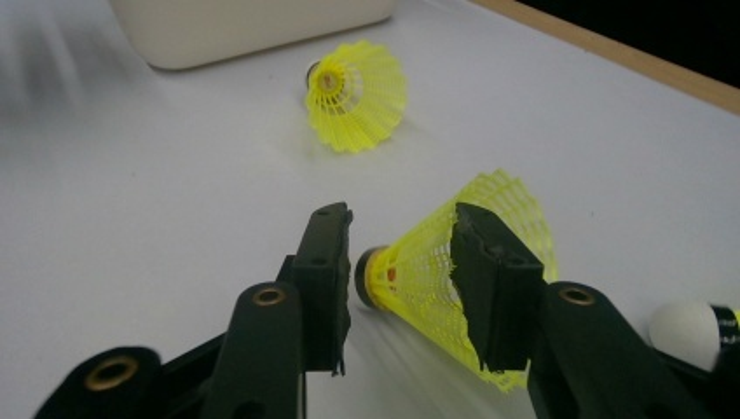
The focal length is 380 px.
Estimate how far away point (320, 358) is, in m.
0.077
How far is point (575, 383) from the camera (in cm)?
5.5
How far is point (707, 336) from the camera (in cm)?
13.8
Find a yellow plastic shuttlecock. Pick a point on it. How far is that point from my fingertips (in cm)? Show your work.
Where the fingertips would meet: pixel (399, 231), depth: about 11.2 cm
Yellow plastic shuttlecock: pixel (355, 98), depth: about 25.1 cm
Forward = object depth - fingertip depth = 25.1 - 11.2 = 13.9 cm
Right of the fingertips: about -1.8 cm
Down from the fingertips: about -8.0 cm
Distance = sqrt(forward^2 + right^2 + down^2) = sqrt(13.9^2 + (-1.8)^2 + (-8.0)^2) = 16.1 cm
